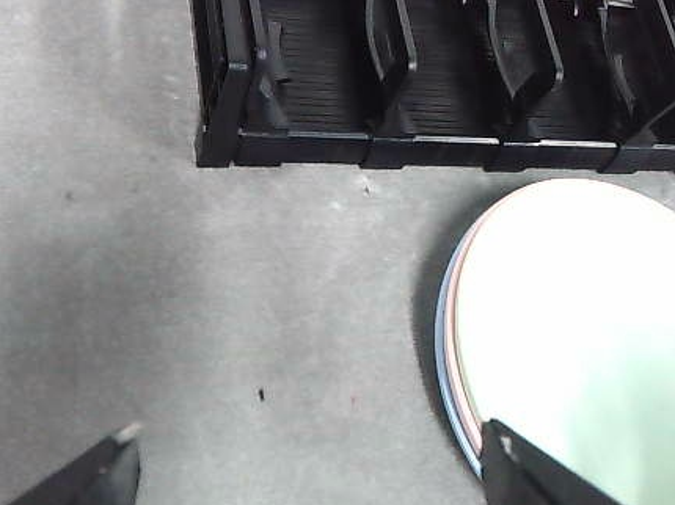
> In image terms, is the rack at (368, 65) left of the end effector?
No.
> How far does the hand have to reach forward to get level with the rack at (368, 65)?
290 mm.
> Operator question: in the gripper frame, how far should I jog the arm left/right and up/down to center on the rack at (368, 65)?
29 mm to the right, 42 mm up.
